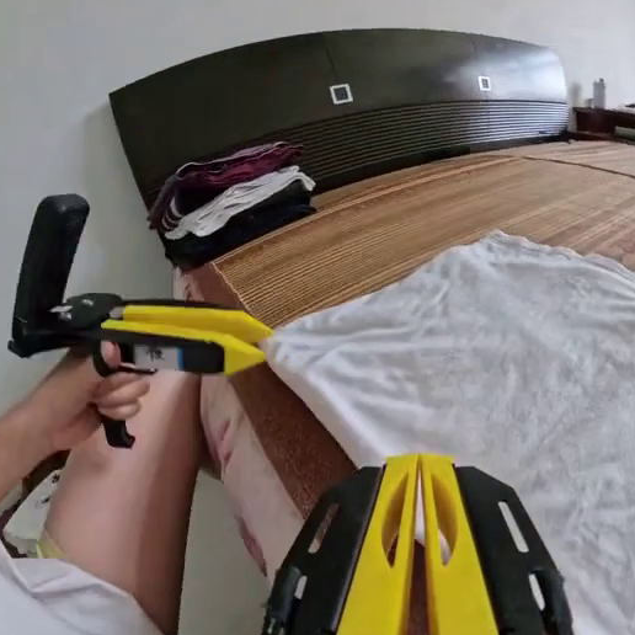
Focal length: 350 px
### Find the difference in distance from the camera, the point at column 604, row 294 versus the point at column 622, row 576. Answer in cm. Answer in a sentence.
How much farther the point at column 604, row 294 is than the point at column 622, row 576 from the camera: 20.9 cm.

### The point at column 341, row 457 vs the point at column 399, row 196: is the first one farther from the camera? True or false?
false

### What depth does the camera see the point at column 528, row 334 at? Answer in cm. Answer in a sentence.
The distance from the camera to the point at column 528, row 334 is 29.6 cm.

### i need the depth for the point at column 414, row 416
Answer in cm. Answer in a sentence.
By my estimate, the point at column 414, row 416 is 25.9 cm from the camera.

